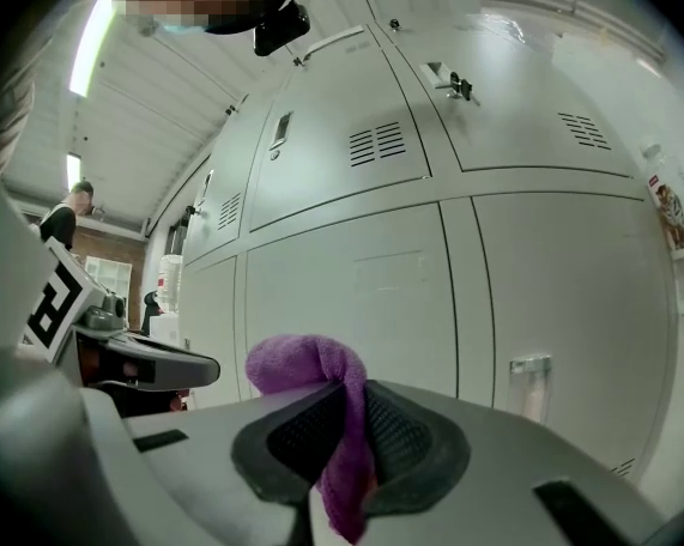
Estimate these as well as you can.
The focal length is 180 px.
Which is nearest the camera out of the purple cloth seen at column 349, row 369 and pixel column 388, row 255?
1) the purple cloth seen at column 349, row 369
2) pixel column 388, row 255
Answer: 1
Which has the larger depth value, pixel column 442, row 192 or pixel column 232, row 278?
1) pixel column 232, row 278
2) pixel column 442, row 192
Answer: 1
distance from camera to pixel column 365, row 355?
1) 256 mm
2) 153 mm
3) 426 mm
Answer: 2
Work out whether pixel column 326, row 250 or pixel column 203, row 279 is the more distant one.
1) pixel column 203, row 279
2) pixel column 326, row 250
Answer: 1
